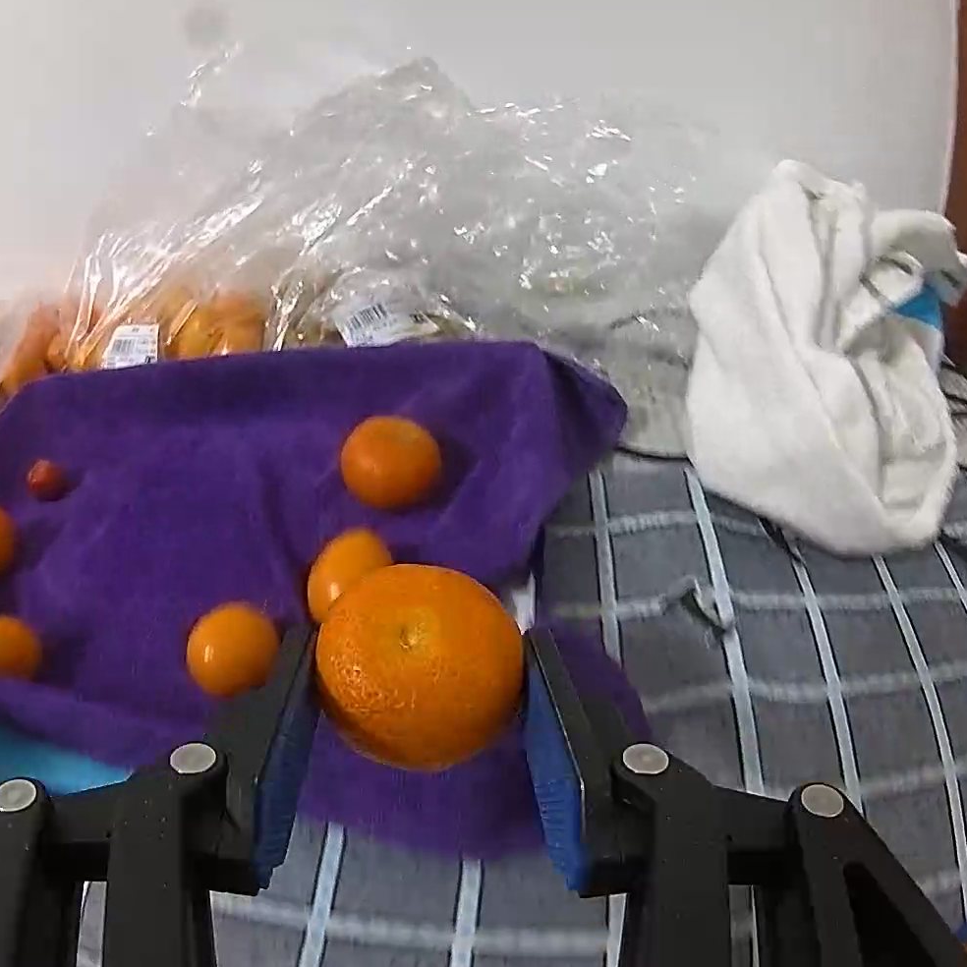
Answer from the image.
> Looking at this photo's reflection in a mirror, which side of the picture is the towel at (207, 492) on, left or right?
right
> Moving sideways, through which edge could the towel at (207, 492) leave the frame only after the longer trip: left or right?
right
